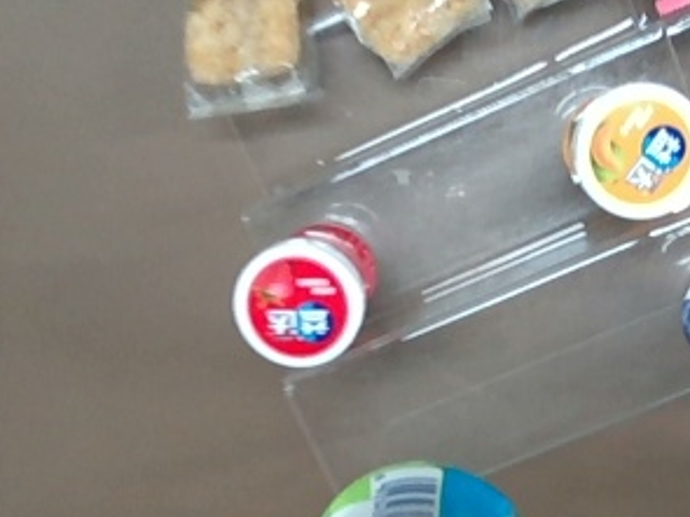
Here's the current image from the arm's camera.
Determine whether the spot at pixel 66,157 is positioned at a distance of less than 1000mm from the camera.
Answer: yes
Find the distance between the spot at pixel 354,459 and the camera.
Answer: Along the camera's viewing axis, the spot at pixel 354,459 is 576mm out.
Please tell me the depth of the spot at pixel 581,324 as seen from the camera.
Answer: From the viewpoint of this photo, the spot at pixel 581,324 is 523mm away.
